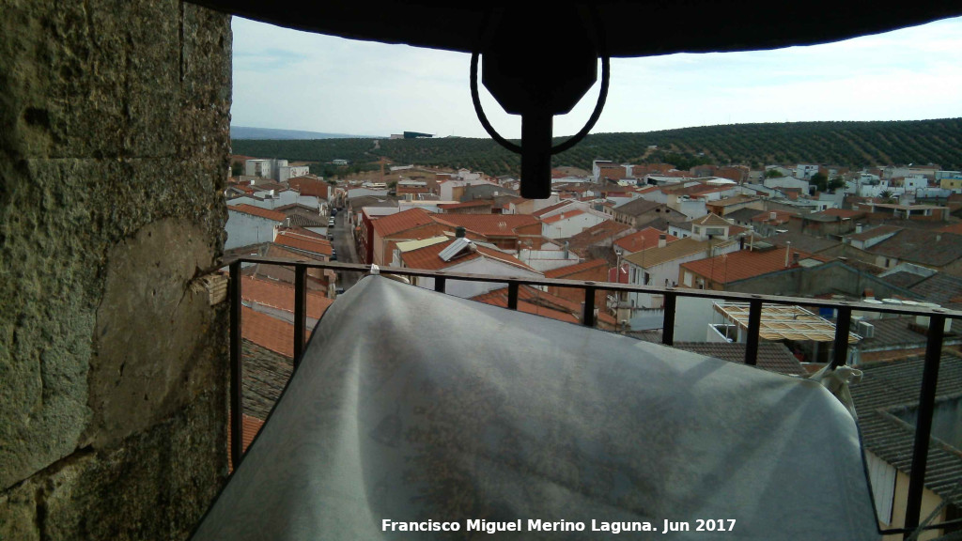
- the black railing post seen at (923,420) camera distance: 332.4 cm.
